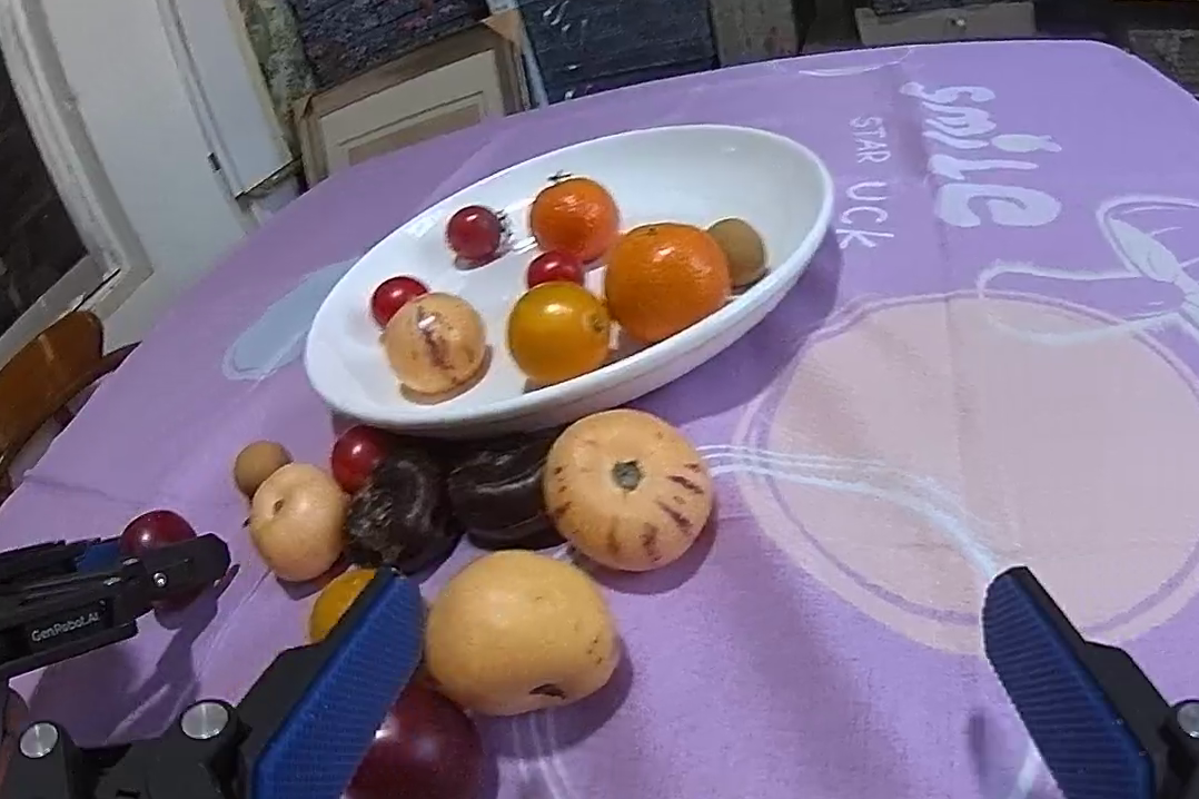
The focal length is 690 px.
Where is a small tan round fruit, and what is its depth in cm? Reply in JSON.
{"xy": [436, 348], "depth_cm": 26.1}
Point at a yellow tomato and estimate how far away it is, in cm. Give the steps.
Location: (560, 333)
Opposite edges: (508, 346), (607, 313)
Span in the image = √((607 − 508)² + (346 − 313)²) = 104 px
True span ≈ 3.8 cm
Depth = focal length × true span ÷ span in the image = 690 × 3.8 ÷ 104 = 25.2 cm
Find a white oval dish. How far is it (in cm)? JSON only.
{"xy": [671, 173], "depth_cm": 38.4}
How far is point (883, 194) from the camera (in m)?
0.347
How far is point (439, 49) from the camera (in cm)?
127.9
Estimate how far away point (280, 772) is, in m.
0.061
